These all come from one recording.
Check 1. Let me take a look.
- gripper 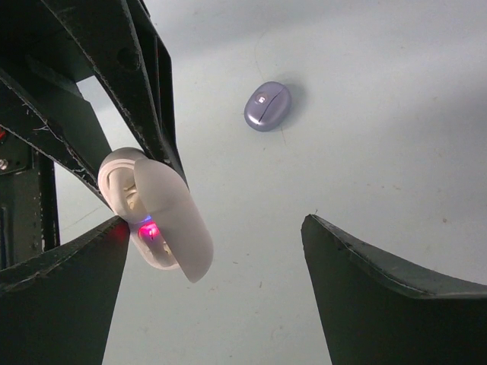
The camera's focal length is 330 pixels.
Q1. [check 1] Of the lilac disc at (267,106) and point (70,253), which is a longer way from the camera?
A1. The lilac disc at (267,106)

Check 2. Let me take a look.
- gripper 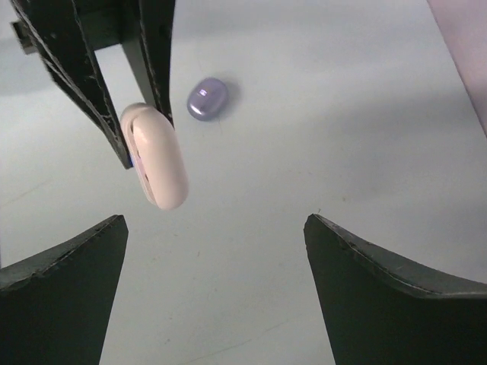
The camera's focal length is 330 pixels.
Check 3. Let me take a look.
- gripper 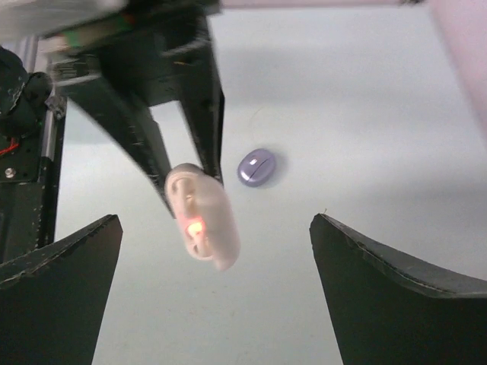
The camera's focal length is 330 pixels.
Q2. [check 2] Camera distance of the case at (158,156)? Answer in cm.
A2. About 17.7 centimeters

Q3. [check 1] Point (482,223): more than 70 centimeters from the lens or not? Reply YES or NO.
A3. NO

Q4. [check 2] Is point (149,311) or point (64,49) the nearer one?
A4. Point (64,49)

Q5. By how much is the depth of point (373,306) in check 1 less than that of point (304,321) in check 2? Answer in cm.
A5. 33.1 centimeters

